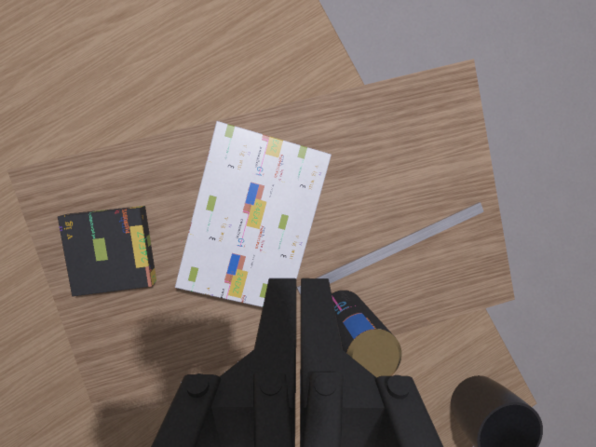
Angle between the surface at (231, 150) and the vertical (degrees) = 90
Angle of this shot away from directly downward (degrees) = 11
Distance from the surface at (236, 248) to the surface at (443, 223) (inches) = 10.2
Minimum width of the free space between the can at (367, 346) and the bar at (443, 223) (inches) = 0.5
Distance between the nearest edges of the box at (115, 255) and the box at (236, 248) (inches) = 1.2
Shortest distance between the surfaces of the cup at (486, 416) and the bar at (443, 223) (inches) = 7.8
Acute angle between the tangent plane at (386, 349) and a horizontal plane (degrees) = 0
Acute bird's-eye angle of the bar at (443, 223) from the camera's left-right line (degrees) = 24
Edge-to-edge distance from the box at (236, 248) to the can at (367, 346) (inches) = 2.0
